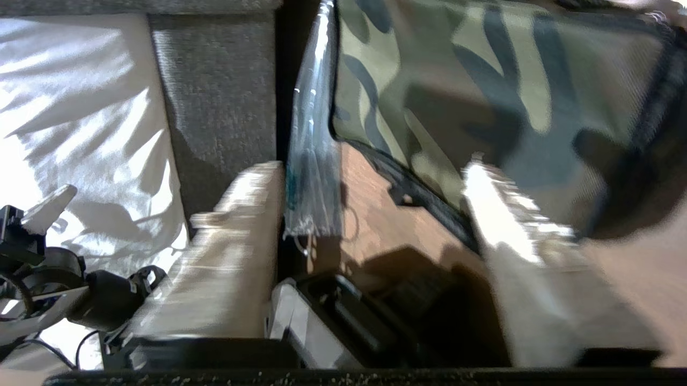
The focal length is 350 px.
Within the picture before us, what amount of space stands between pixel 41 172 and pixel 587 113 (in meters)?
0.719

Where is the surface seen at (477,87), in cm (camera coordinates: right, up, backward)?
(10.9, 8.9, -28.0)

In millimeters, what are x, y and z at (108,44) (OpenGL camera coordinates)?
(-366, 236, -526)

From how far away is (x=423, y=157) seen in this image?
0.350 m

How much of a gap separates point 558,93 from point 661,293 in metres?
0.292

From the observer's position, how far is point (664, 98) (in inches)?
7.59

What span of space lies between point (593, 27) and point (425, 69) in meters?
0.138

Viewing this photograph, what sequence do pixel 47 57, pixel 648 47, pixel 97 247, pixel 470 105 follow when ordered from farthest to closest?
pixel 97 247 > pixel 47 57 > pixel 470 105 > pixel 648 47

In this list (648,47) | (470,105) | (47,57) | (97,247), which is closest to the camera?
(648,47)

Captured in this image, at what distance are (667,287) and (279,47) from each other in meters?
0.721

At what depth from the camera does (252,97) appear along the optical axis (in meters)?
0.699

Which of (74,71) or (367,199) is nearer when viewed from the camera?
(74,71)

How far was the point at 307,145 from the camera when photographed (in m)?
0.769

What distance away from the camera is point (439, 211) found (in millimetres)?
348

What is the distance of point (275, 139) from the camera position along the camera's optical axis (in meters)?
0.782

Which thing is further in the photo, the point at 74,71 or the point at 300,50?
the point at 300,50

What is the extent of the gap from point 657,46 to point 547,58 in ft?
0.189

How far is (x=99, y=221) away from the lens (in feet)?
2.040

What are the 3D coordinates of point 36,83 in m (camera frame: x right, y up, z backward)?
(-0.449, 0.164, -0.495)

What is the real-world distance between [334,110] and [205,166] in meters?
0.376

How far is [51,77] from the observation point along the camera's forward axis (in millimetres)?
502

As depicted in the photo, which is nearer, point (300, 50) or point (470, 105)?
point (470, 105)

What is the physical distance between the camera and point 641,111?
19.9cm
